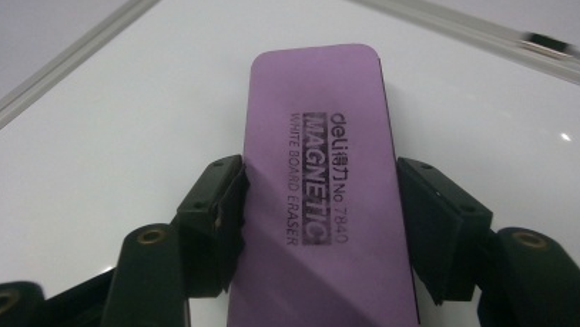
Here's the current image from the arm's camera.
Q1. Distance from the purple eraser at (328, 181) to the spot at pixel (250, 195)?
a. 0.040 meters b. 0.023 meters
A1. b. 0.023 meters

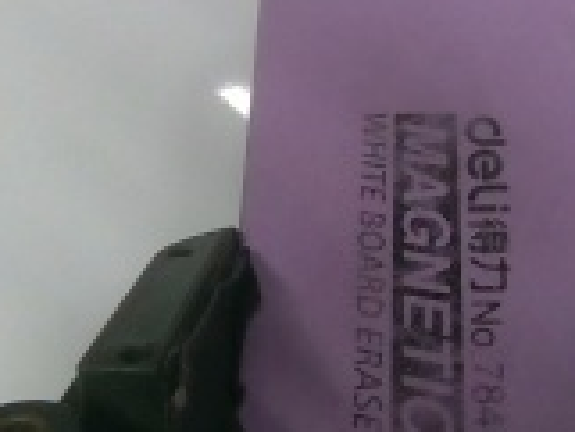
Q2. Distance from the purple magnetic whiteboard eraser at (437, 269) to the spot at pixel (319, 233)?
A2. 0.014 meters

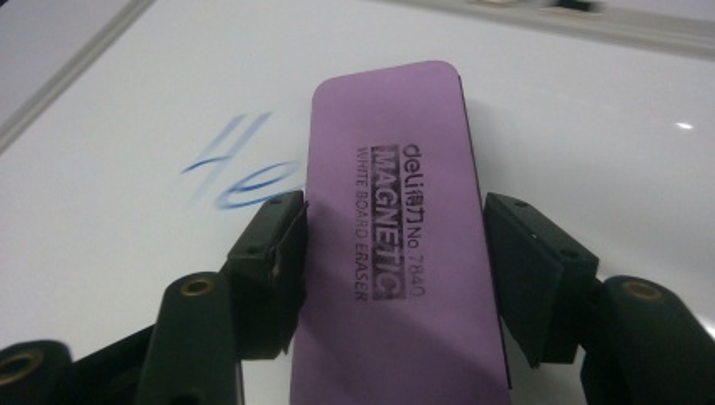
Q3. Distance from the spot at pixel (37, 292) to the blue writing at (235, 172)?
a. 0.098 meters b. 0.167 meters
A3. a. 0.098 meters

